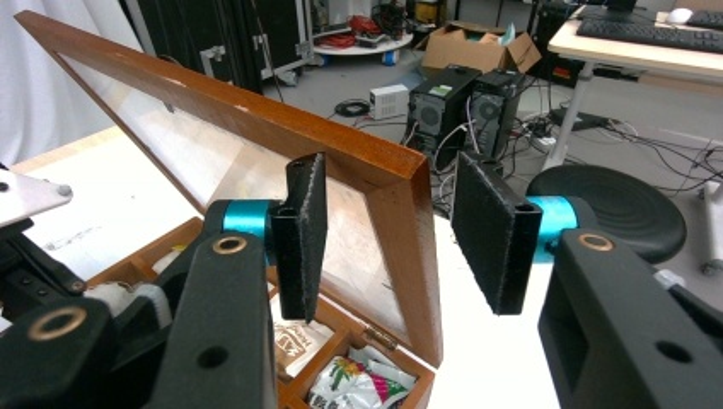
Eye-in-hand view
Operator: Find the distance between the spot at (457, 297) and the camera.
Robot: 0.34 m
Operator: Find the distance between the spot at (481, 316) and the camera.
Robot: 0.33 m
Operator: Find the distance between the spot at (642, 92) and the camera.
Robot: 1.32 m
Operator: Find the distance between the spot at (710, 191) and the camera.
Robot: 1.46 m
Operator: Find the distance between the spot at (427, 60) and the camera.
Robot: 2.52 m
